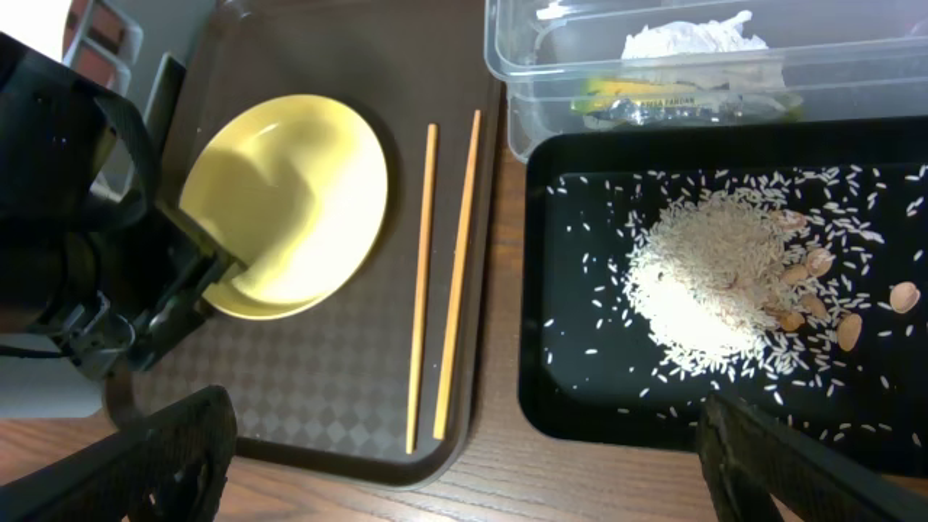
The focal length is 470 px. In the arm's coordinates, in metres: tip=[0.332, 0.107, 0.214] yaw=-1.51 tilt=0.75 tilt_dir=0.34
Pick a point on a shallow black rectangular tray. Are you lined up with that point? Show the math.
Shallow black rectangular tray: pixel (582, 386)
Going straight down, the gripper lands at: (545, 410)
Error right in the picture ~ 0.023 m
Error up in the picture ~ 0.015 m
Picture right, in the arm's axes = (cos(yaw), sin(yaw)) = (cos(-1.51), sin(-1.51)) = (0.061, -0.998)
Picture up, in the arm's axes = (-sin(yaw), cos(yaw)) = (0.998, 0.061)
Move = error right * picture right + error up * picture up = 0.023 * (0.061, -0.998) + 0.015 * (0.998, 0.061) = (0.016, -0.022) m
Goal = tip + move = (0.332, 0.107) + (0.016, -0.022) = (0.348, 0.085) m
Length of the move = sqrt(0.016**2 + (-0.022)**2) = 0.027 m
Lined up (within 0.02 m)? 0.027 >= 0.02, so no
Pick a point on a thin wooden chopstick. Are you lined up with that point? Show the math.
Thin wooden chopstick: pixel (442, 405)
Going straight down, the gripper lands at: (545, 410)
Error right in the picture ~ -0.067 m
Error up in the picture ~ 0.002 m
Picture right, in the arm's axes = (cos(yaw), sin(yaw)) = (cos(-1.51), sin(-1.51)) = (0.061, -0.998)
Picture up, in the arm's axes = (-sin(yaw), cos(yaw)) = (0.998, 0.061)
Move = error right * picture right + error up * picture up = -0.067 * (0.061, -0.998) + 0.002 * (0.998, 0.061) = (-0.002, 0.067) m
Goal = tip + move = (0.332, 0.107) + (-0.002, 0.067) = (0.330, 0.174) m
Length of the move = sqrt((-0.002)**2 + 0.067**2) = 0.067 m
Lined up (within 0.02 m)? 0.067 >= 0.02, so no
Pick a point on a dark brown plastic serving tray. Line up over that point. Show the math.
Dark brown plastic serving tray: pixel (311, 369)
Going straight down, the gripper lands at: (545, 410)
Error right in the picture ~ -0.170 m
Error up in the picture ~ 0.026 m
Picture right, in the arm's axes = (cos(yaw), sin(yaw)) = (cos(-1.51), sin(-1.51)) = (0.061, -0.998)
Picture up, in the arm's axes = (-sin(yaw), cos(yaw)) = (0.998, 0.061)
Move = error right * picture right + error up * picture up = -0.170 * (0.061, -0.998) + 0.026 * (0.998, 0.061) = (0.016, 0.171) m
Goal = tip + move = (0.332, 0.107) + (0.016, 0.171) = (0.348, 0.278) m
Length of the move = sqrt(0.016**2 + 0.171**2) = 0.172 m
Lined up already (within 0.02 m)? 0.172 >= 0.02, so no
